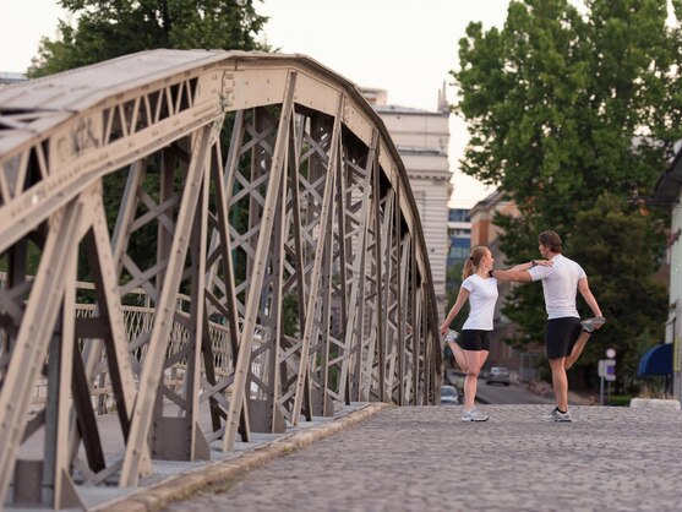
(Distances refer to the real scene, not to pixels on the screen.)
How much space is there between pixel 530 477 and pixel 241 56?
123 inches

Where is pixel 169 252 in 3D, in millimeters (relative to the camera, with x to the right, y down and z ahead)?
(-945, -17, 9984)

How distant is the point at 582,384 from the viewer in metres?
69.4

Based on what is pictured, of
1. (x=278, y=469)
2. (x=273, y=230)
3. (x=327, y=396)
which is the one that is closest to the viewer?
(x=278, y=469)

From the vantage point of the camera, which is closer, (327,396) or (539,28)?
(327,396)

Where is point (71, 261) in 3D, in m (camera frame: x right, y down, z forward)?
(-1.13, 0.02, 7.63)

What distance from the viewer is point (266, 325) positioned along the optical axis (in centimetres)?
1375

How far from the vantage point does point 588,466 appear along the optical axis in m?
11.9

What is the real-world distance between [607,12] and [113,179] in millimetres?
29143

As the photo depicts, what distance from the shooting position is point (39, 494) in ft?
25.9

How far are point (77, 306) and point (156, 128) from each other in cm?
790

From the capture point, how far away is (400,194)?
2245 centimetres

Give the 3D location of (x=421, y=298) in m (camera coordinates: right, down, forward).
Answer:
(1.34, 0.70, 29.88)

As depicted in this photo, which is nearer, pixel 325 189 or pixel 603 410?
pixel 325 189

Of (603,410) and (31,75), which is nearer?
(603,410)

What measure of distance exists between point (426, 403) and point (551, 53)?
3250cm

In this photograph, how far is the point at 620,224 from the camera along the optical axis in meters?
63.2

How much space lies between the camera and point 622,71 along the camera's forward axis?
63.8 metres

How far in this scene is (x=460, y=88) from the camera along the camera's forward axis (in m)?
65.9

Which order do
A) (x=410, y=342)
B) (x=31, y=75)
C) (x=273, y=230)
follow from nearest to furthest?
(x=273, y=230) → (x=410, y=342) → (x=31, y=75)

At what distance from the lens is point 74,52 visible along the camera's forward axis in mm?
45799

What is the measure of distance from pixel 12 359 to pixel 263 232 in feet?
17.1

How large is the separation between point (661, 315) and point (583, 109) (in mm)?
10295
